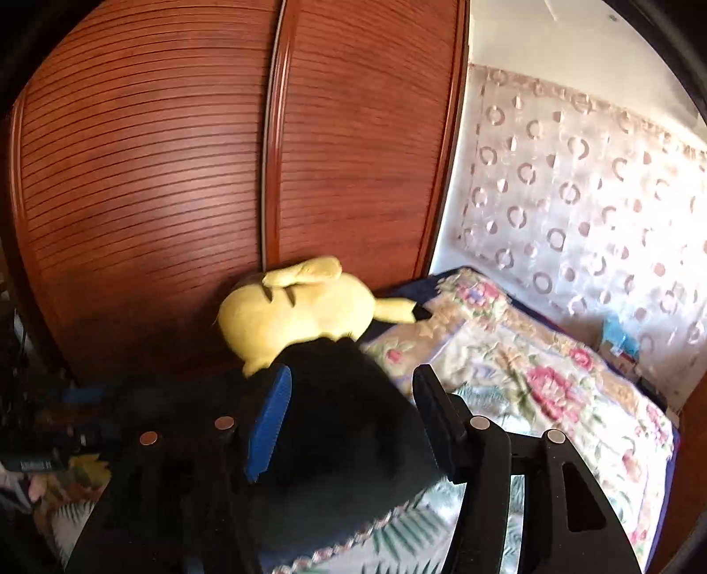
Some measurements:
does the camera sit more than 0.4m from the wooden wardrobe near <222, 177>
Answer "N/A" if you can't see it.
Yes
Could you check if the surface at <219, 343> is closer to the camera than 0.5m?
No
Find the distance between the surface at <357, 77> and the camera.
0.608m
